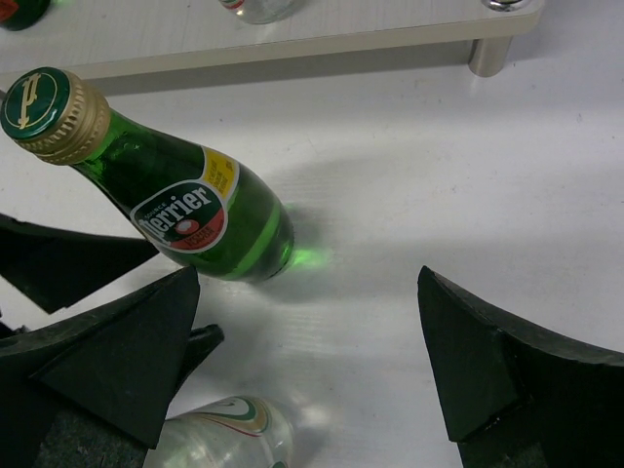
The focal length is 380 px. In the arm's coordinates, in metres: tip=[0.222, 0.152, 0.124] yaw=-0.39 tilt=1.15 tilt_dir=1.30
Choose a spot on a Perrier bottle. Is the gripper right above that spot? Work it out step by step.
Perrier bottle: pixel (193, 200)
Where the gripper would land: (357, 302)
Error right in the picture ≈ -0.051 m
Error up in the picture ≈ 0.035 m
Picture right, in the arm's axes = (cos(yaw), sin(yaw)) = (cos(-0.39), sin(-0.39)) = (0.925, -0.380)
Picture up, in the arm's axes = (-sin(yaw), cos(yaw)) = (0.380, 0.925)
Move = error right * picture right + error up * picture up = -0.051 * (0.925, -0.380) + 0.035 * (0.380, 0.925) = (-0.034, 0.052) m
New position = tip + move = (0.222, 0.152) + (-0.034, 0.052) = (0.188, 0.204) m
Distance to move = sqrt((-0.034)^2 + 0.052^2) = 0.062 m
Lined up (within 0.02 m)? 0.062 >= 0.02, so no
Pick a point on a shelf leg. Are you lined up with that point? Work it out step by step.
Shelf leg: pixel (488, 56)
Where the gripper would land: (357, 302)
Error right in the picture ≈ 0.098 m
Error up in the picture ≈ 0.166 m
Picture right, in the arm's axes = (cos(yaw), sin(yaw)) = (cos(-0.39), sin(-0.39)) = (0.925, -0.380)
Picture up, in the arm's axes = (-sin(yaw), cos(yaw)) = (0.380, 0.925)
Move = error right * picture right + error up * picture up = 0.098 * (0.925, -0.380) + 0.166 * (0.380, 0.925) = (0.154, 0.116) m
New position = tip + move = (0.222, 0.152) + (0.154, 0.116) = (0.376, 0.268) m
Distance to move = sqrt(0.154^2 + 0.116^2) = 0.193 m
Lined up (within 0.02 m)? 0.193 >= 0.02, so no
